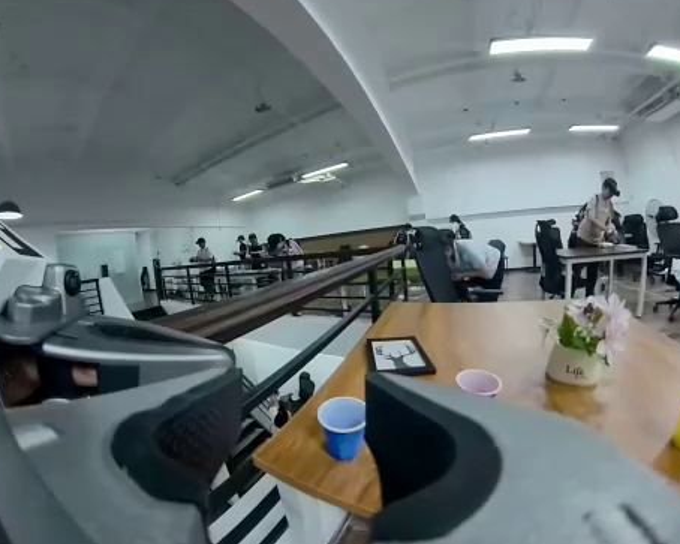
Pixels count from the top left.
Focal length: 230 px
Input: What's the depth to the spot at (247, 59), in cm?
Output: 203.9
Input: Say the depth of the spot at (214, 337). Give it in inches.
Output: 14.2
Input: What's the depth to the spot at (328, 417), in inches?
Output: 12.8
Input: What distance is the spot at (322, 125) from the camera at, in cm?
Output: 386.7
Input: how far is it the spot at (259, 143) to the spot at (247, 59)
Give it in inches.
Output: 77.4
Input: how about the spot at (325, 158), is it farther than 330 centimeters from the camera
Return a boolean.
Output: true
